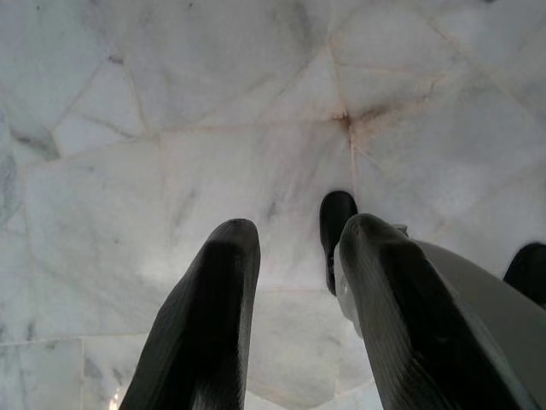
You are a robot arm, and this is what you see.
(1) Depth reading at the marble floor located at (170, 127)?
[A] 134.0 cm
[B] 17.6 cm
[C] 34.6 cm
[D] 68.1 cm
Solution: D
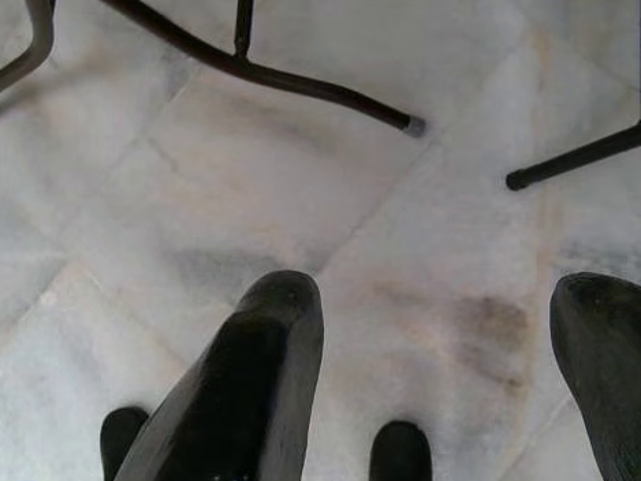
(2) Depth reading at the point at (97, 186)?
[A] 77.4 cm
[B] 110.1 cm
Solution: A
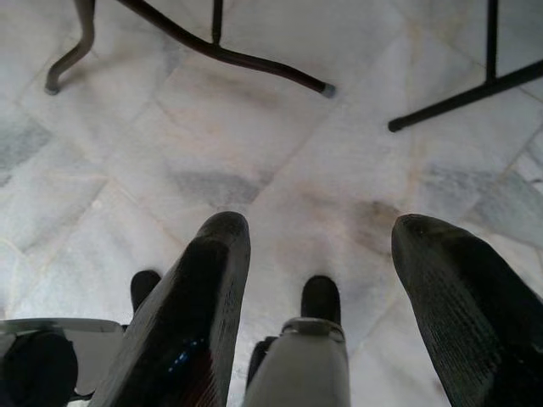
(3) Depth reading at the point at (64, 180)?
[A] 111.8 cm
[B] 73.8 cm
Solution: B
